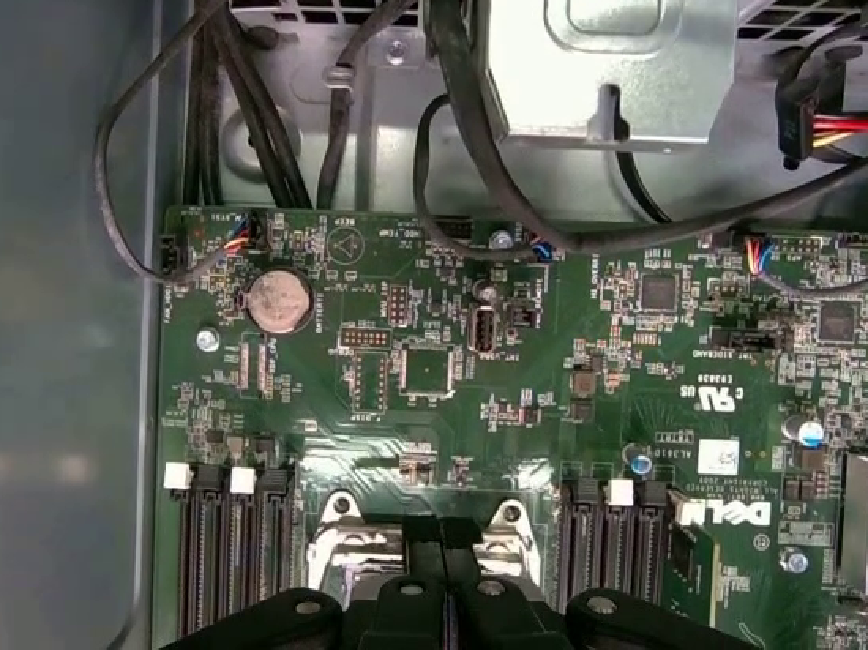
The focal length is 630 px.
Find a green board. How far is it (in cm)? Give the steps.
Location: (608, 358)
Edges: (160, 404), (859, 450)
Size in pixels = sqrt((859 - 160)^2 + (450 - 404)^2) = 701 px
Actual size: about 23.0 cm
Distance = focal length * actual size / size in pixels = 630 * 23.0 / 701 = 20.7 cm
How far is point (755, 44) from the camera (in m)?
0.21
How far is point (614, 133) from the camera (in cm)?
12.5
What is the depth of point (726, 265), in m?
0.20
